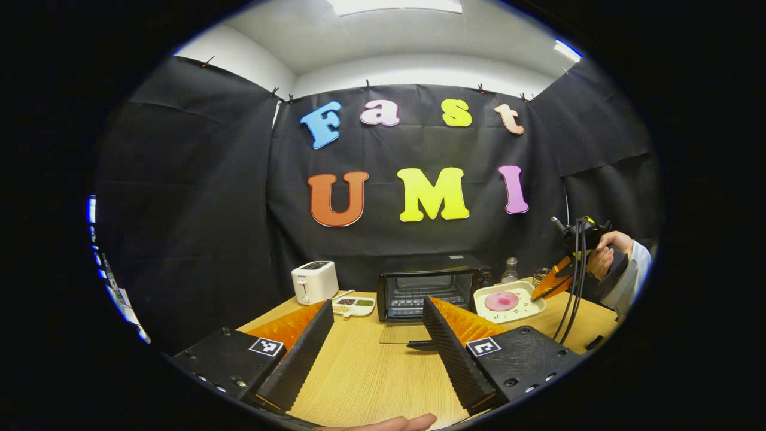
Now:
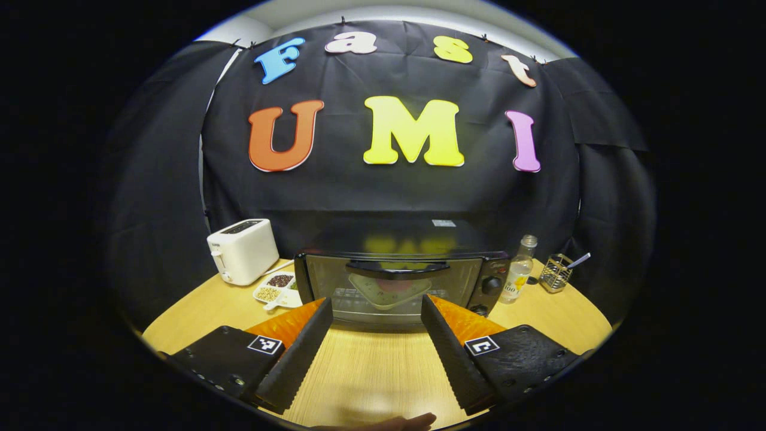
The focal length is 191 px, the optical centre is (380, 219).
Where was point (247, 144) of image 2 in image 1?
[309, 203]
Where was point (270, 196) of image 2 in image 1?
[331, 244]
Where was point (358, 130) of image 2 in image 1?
[394, 196]
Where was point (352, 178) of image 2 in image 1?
[392, 232]
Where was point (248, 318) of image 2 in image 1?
hidden
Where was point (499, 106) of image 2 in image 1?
[494, 162]
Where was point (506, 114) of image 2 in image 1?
[498, 169]
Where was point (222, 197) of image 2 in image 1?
[284, 243]
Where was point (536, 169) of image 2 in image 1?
[525, 209]
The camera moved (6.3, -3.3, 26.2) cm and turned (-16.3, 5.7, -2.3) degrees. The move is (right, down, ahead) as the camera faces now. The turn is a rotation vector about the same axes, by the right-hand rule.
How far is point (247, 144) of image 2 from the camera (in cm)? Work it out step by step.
Match in image 1: (309, 203)
Lens distortion: too large to triangulate
Depth by eye: about 53.7 cm
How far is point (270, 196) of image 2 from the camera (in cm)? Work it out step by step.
Match in image 1: (331, 244)
Lens distortion: too large to triangulate
Depth by eye: about 58.3 cm
